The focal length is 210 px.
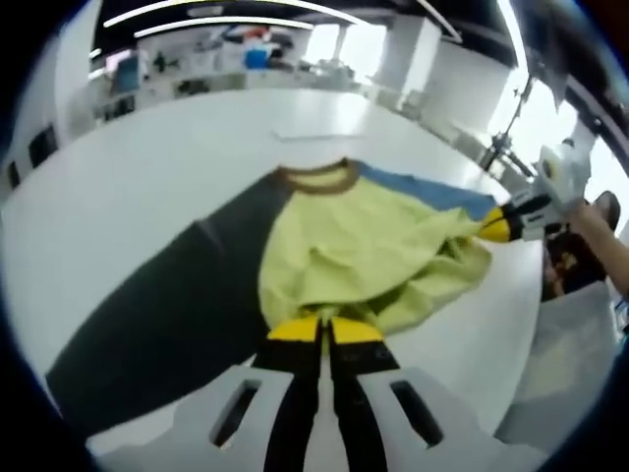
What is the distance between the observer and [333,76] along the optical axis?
1838 mm

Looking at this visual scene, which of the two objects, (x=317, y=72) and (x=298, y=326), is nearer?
(x=298, y=326)

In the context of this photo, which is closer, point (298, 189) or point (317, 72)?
point (298, 189)

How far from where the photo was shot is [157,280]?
0.147 m

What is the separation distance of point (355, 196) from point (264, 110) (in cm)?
42.5

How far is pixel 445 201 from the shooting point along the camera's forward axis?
348 millimetres

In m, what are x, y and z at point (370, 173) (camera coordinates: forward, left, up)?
(0.343, -0.081, 0.097)

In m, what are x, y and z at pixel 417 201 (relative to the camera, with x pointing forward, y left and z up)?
(0.316, -0.154, 0.047)

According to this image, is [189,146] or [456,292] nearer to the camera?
[456,292]

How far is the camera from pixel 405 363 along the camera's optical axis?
145mm

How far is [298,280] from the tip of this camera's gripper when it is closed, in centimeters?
5.2

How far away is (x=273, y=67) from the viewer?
1754 mm

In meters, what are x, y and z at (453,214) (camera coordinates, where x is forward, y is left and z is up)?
(0.237, -0.172, 0.020)

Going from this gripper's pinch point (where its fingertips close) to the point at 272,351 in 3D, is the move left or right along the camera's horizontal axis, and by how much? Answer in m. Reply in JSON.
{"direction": "left", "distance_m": 0.017}

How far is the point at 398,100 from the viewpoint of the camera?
3.151 metres

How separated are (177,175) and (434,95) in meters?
4.992

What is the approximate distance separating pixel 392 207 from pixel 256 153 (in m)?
0.239

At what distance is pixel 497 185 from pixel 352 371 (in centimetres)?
86.0

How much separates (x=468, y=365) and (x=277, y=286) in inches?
8.34

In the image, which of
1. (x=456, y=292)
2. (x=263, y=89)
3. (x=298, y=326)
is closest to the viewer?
(x=298, y=326)

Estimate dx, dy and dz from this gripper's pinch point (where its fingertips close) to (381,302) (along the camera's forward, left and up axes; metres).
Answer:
(0.052, -0.056, -0.015)

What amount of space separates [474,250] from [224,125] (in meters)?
0.542

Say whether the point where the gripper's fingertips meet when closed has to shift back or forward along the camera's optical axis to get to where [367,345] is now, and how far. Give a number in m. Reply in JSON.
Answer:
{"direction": "back", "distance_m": 0.047}

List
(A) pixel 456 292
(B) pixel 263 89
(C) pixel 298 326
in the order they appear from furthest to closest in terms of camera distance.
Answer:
(B) pixel 263 89
(A) pixel 456 292
(C) pixel 298 326

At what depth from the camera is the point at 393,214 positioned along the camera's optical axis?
0.279 metres

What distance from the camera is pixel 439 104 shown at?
340.0cm

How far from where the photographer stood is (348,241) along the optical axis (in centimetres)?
22.9
